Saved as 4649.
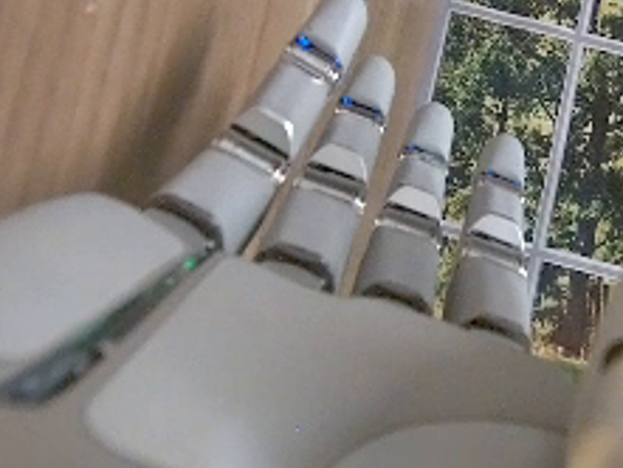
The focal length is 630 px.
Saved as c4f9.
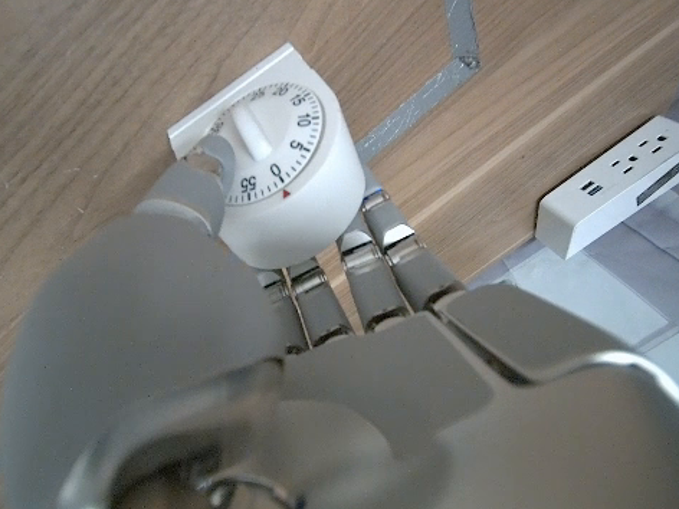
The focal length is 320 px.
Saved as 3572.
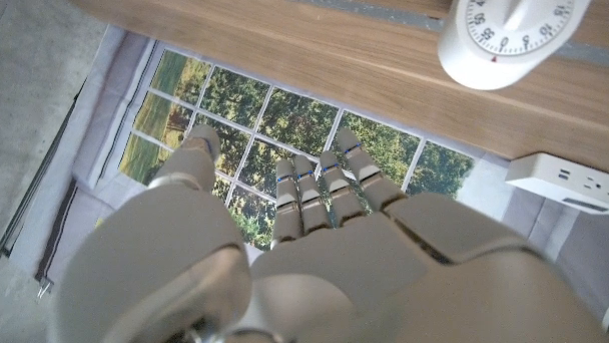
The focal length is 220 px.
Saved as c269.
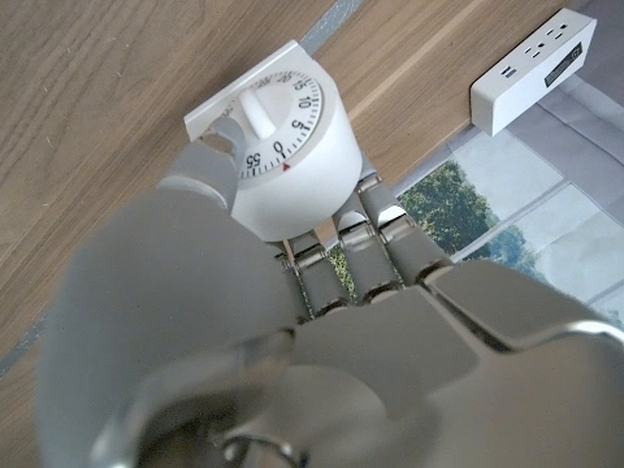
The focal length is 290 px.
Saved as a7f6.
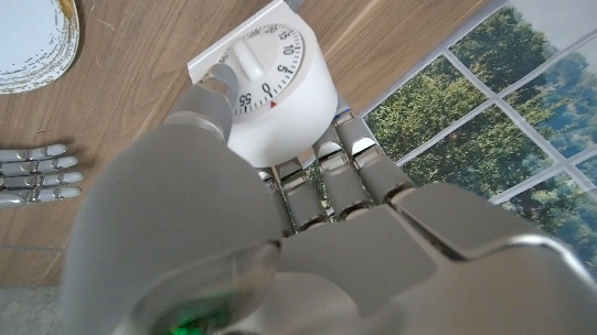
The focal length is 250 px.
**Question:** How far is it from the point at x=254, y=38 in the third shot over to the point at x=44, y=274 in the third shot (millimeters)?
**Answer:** ~952 millimetres

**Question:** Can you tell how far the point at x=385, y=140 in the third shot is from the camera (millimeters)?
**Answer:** ~538 millimetres

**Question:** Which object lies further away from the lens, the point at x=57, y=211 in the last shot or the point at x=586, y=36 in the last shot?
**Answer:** the point at x=57, y=211 in the last shot

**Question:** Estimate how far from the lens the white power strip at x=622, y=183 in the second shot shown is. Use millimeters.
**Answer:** ~352 millimetres

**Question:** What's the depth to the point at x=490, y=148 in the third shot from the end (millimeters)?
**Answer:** ~468 millimetres

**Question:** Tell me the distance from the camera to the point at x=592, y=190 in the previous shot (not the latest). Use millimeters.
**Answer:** ~398 millimetres

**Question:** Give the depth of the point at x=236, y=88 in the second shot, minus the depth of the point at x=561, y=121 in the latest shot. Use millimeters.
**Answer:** -205 millimetres

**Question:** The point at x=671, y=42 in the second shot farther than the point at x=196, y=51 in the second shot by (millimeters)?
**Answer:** ~160 millimetres

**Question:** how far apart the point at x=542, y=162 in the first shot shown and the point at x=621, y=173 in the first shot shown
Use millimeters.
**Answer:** ~76 millimetres

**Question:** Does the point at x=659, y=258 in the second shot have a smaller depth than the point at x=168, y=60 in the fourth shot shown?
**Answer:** nope

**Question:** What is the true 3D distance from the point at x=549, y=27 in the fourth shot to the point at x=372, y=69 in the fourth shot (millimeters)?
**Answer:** ~256 millimetres

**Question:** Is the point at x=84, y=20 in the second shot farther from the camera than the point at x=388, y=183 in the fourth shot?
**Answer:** nope

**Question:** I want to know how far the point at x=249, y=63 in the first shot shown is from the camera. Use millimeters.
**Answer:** ~228 millimetres

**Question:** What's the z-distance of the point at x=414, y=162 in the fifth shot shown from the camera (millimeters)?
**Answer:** ~468 millimetres

